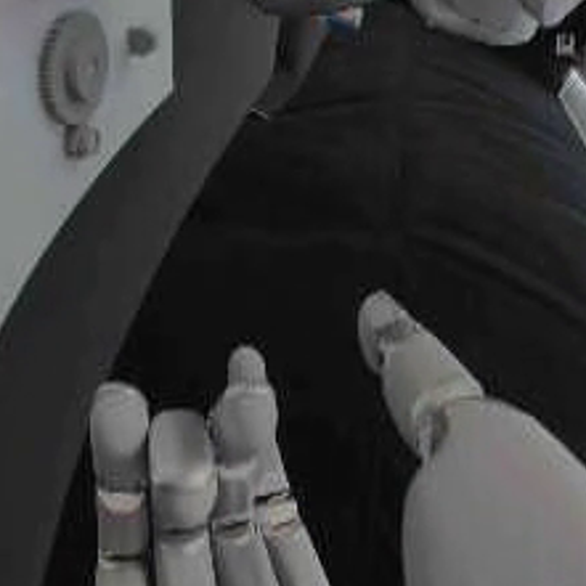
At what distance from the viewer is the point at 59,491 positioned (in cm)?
28.9

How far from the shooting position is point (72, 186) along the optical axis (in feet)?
0.825

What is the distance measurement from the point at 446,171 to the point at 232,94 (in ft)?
2.871

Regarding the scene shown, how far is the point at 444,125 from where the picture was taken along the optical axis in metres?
1.379

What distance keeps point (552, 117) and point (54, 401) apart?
2651mm

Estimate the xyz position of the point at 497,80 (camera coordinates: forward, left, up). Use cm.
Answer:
(192.6, -118.7, 113.0)

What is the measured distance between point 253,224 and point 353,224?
10.36 inches

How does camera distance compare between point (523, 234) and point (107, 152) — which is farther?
point (523, 234)

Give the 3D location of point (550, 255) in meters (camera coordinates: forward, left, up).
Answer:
(1.068, -0.883, 0.155)

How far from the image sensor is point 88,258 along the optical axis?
1.002 ft

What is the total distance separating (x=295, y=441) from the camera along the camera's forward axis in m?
0.638

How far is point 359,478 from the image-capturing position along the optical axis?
612mm

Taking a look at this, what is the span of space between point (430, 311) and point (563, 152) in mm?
1553

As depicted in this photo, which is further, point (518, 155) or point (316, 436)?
point (518, 155)

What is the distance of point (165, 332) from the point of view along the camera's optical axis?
0.741m

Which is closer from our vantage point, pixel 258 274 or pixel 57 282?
pixel 57 282

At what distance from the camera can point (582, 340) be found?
0.882 metres
